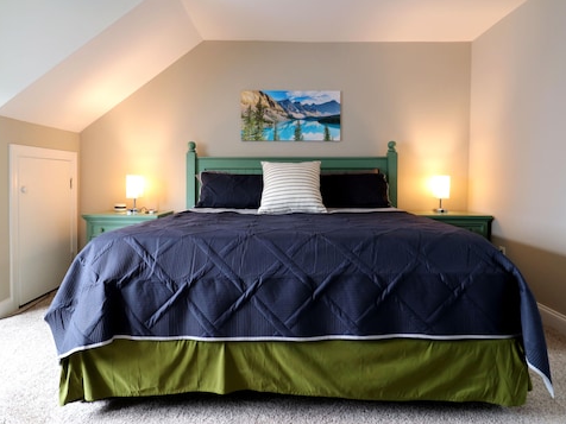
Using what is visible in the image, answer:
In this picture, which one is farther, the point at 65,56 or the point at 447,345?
the point at 65,56

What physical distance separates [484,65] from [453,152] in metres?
0.80

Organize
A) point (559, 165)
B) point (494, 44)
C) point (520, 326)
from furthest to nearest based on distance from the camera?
point (494, 44) > point (559, 165) > point (520, 326)

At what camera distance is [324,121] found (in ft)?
12.0

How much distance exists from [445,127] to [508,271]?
2.40 metres

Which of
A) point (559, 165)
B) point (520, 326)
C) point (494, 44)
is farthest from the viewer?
point (494, 44)

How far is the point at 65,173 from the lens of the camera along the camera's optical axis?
347 cm

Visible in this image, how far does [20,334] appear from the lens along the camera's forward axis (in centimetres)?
249

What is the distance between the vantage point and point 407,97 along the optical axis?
143 inches

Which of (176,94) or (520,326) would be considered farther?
(176,94)

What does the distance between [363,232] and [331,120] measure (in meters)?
2.12

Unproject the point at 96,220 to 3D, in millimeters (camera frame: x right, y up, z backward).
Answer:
(-1525, -66, -3233)

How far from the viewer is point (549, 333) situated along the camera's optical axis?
2.47 metres

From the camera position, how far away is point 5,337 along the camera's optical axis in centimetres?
244

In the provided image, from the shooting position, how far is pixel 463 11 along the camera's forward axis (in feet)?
9.78

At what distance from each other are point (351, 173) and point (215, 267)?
6.58 feet

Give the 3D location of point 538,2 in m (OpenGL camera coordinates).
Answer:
(1.77, 1.45, -2.62)

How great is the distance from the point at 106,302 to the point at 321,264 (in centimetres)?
87

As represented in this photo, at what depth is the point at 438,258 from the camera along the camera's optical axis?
5.27ft

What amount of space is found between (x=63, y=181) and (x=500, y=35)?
3890mm

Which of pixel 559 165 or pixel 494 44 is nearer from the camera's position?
pixel 559 165

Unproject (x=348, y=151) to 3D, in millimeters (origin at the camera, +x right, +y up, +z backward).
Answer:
(631, 579, -3676)

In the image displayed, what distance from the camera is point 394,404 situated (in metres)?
1.70
